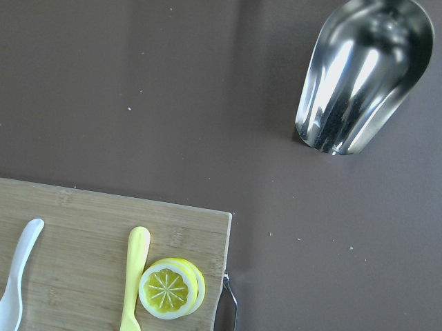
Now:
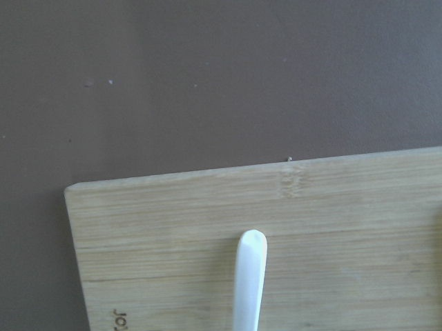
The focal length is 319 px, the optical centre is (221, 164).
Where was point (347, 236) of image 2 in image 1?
[83, 233]
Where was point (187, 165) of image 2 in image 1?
[25, 177]
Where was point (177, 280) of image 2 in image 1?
out of view
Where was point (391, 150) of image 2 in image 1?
[123, 195]
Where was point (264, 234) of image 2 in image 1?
[44, 222]
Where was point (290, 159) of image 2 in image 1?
[74, 187]
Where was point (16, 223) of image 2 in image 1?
out of view
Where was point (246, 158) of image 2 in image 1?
[54, 181]
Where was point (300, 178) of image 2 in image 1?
[67, 197]
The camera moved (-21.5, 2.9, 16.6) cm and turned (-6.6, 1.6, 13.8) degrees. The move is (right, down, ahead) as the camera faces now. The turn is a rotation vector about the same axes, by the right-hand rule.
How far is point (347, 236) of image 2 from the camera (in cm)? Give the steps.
Same point in image 1: (83, 233)
Lens distortion: small
Corrected for the turn = (83, 233) rotated by (6.6, -1.6, -13.8) degrees = (92, 228)
Parallax in x = 92 − 347 = -255 px
Pixels from centre = 92 − 221 = -129 px
Depth = (focal length × move right − pixels from centre × move ahead) / parallax = (319 × (-21.5) − (-129) × 16.6) / (-255) = (-6858.5 − (-2141.4)) / (-255) = -4717.1 / (-255) = 18.5 cm
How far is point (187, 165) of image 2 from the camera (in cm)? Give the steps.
Same point in image 1: (25, 177)
Lens distortion: small
Corrected for the turn = (25, 177) rotated by (6.6, -1.6, -13.8) degrees = (18, 189)
Parallax in x = 18 − 187 = -169 px
Pixels from centre = 18 − 221 = -203 px
Depth = (focal length × move right − pixels from centre × move ahead) / parallax = (319 × (-21.5) − (-203) × 16.6) / (-169) = (-6858.5 − (-3369.8)) / (-169) = -3488.7 / (-169) = 20.6 cm
